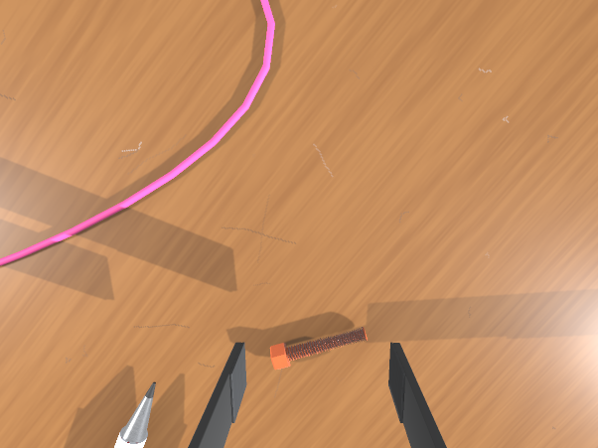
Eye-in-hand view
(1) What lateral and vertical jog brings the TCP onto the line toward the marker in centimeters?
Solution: 9.9 to the left; 5.5 down
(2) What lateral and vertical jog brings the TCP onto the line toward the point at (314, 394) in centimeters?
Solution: 0.2 to the left; 4.1 down
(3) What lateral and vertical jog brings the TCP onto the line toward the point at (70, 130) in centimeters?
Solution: 12.0 to the left; 10.5 up
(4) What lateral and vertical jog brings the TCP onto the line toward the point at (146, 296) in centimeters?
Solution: 9.1 to the left; 2.0 up
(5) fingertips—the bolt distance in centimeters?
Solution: 2.9
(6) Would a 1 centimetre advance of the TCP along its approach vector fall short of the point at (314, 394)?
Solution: yes
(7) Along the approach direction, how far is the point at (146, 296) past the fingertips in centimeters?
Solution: 3.2
